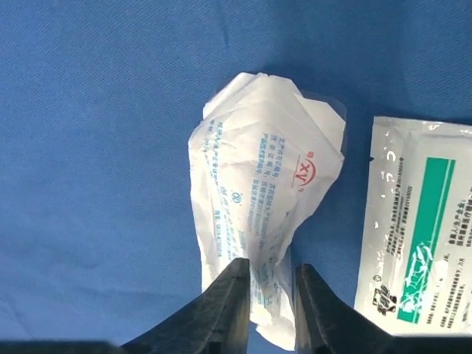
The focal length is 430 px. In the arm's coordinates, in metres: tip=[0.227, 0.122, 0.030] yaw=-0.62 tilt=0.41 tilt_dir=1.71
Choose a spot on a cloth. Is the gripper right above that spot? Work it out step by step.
Cloth: pixel (41, 79)
Going straight down, the gripper lands at: (270, 272)
Offset right in the image ≈ -0.088 m
Offset up in the image ≈ 0.056 m
Image right, in the arm's axes = (cos(yaw), sin(yaw)) = (cos(-0.62), sin(-0.62)) = (0.814, -0.581)
Image up, in the arm's axes = (-sin(yaw), cos(yaw)) = (0.581, 0.814)
Move = offset right × image right + offset up × image up = -0.088 × (0.814, -0.581) + 0.056 × (0.581, 0.814) = (-0.039, 0.097) m
New position = tip + move = (0.227, 0.122) + (-0.039, 0.097) = (0.188, 0.219) m
Distance to move = √((-0.039)² + 0.097²) = 0.105 m
Lined up (within 0.02 m)? 0.105 ≥ 0.02, so no
